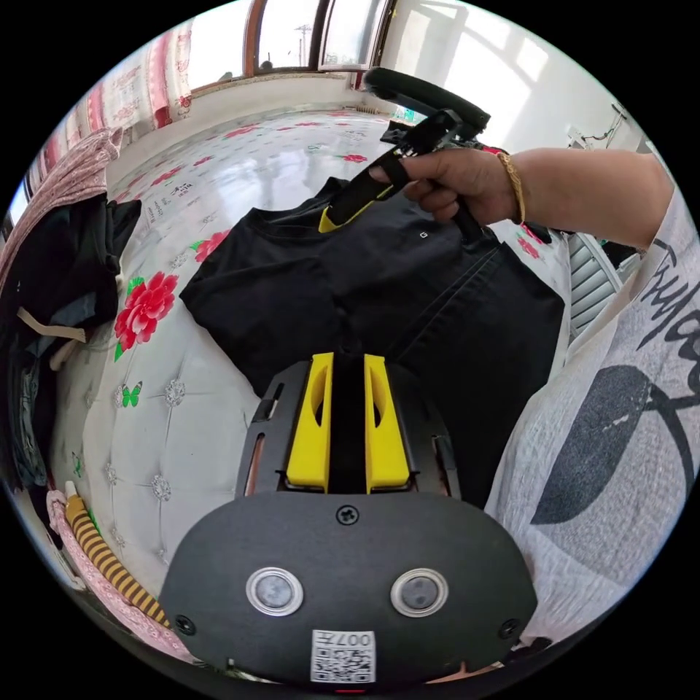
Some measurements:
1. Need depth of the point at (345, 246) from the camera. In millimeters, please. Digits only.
299
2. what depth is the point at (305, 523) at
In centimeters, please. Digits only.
4.4
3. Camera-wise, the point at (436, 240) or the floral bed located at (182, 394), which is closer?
floral bed located at (182, 394)
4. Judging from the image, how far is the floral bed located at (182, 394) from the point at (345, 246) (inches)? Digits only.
12.6
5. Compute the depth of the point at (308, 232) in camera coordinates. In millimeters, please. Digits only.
306
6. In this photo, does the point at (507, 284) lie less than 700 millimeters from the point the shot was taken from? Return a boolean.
True
